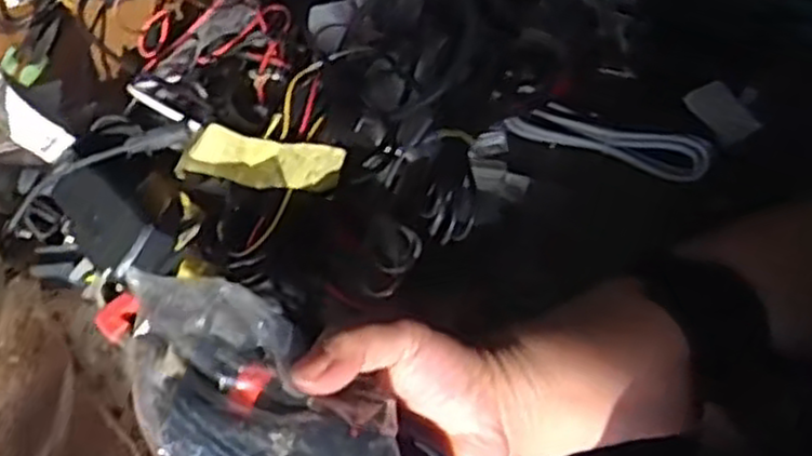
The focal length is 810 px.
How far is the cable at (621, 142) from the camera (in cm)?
42.9
